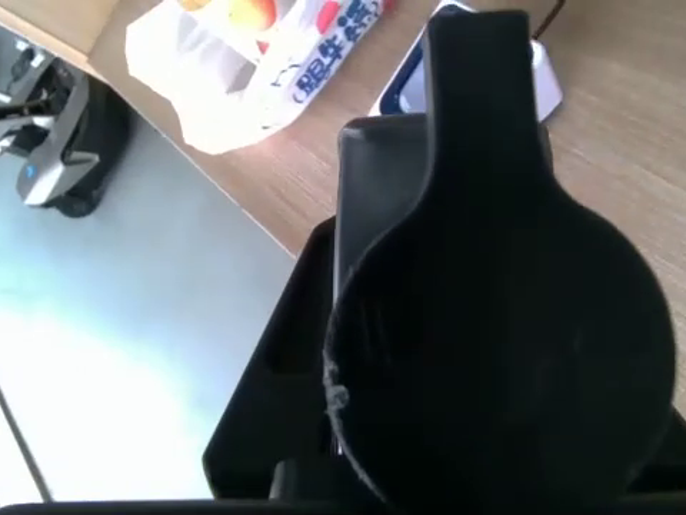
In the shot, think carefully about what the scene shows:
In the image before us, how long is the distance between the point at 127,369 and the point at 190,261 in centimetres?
42.0

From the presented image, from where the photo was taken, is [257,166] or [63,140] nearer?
[257,166]

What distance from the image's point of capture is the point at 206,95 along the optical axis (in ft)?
1.408

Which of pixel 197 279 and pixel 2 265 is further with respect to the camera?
pixel 2 265

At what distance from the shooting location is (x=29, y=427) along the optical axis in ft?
5.881

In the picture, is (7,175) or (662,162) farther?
(7,175)

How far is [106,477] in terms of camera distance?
152.5 centimetres

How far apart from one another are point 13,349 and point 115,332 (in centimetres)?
63.9

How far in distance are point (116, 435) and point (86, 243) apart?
2.544 feet

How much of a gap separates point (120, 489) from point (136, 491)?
2.72 inches

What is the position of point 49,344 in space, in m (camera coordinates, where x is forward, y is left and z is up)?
(1.858, 1.122, -0.332)

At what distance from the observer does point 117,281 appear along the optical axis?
1738 millimetres

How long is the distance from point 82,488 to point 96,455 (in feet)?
0.385

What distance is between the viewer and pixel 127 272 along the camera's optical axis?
1722mm

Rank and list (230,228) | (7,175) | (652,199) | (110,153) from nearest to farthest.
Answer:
(652,199), (230,228), (110,153), (7,175)

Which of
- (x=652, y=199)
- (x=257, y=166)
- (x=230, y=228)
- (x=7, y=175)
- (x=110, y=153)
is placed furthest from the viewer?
(x=7, y=175)

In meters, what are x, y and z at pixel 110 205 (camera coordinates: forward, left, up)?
(1.887, 0.906, 0.206)

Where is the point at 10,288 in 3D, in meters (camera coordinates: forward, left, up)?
(2.114, 1.439, -0.133)

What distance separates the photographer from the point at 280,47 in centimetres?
39.5

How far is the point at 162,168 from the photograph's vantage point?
1.791 meters

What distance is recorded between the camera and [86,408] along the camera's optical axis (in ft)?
5.424

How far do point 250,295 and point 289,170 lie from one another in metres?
0.982

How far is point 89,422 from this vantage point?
1.631 m
